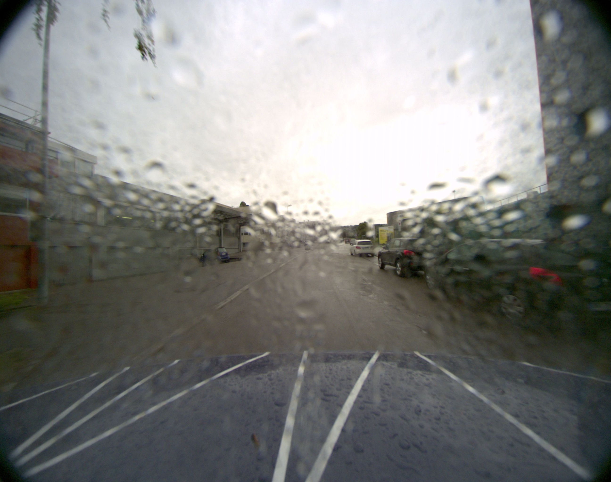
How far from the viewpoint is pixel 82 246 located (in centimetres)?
1510

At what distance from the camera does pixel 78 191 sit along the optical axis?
49.1 ft

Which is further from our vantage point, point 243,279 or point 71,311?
point 243,279

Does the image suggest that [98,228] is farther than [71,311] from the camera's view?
Yes

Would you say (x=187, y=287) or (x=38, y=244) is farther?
(x=38, y=244)

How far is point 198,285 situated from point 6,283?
40.0ft

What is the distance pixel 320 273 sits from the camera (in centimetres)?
1062

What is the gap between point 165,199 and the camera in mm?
21543

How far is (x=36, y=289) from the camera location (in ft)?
40.7

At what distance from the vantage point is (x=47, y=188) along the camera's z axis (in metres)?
13.3

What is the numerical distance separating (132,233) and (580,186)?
27.8 metres

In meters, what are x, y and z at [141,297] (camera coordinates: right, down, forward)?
(-5.12, 1.69, 6.65)

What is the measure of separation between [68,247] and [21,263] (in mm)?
2542

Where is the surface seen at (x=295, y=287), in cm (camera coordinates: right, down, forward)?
(-41, 161, 777)

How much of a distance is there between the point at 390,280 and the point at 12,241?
1953cm

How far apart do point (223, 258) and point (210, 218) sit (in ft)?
35.8

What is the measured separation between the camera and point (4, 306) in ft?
15.1

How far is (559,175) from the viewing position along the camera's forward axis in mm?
9340

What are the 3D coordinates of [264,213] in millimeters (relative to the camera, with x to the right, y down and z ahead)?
(-9596, -6899, 49005)

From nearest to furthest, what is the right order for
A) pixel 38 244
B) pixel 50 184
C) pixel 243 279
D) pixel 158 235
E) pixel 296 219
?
pixel 243 279
pixel 38 244
pixel 50 184
pixel 158 235
pixel 296 219

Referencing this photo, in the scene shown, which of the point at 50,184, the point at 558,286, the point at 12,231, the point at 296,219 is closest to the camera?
the point at 558,286

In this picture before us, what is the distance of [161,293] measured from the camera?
7.19 m

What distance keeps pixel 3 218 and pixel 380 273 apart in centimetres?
1980
